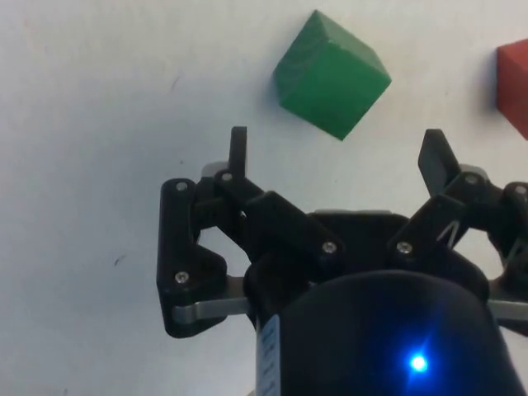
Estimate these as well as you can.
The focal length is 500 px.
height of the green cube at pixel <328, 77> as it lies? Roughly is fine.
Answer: 53mm
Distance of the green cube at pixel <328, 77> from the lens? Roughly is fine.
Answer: 294mm
